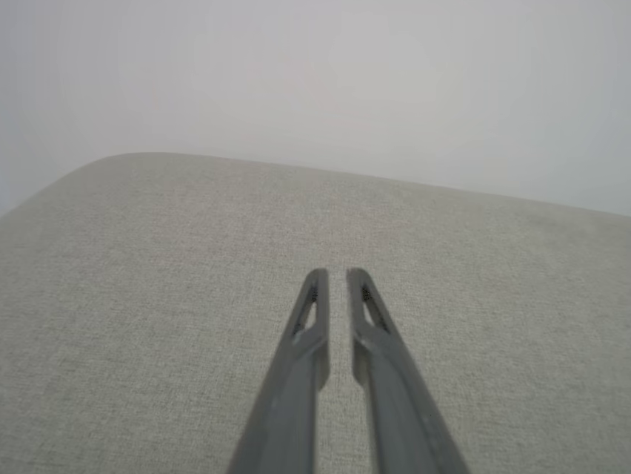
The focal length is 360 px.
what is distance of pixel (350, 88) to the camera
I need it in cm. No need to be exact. 58 centimeters
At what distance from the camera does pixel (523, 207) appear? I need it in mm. 432 millimeters
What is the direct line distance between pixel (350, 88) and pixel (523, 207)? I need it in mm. 325 millimeters
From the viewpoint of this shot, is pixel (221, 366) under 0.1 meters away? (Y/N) N
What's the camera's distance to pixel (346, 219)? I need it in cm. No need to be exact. 36 centimeters
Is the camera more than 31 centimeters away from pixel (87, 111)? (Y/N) Y
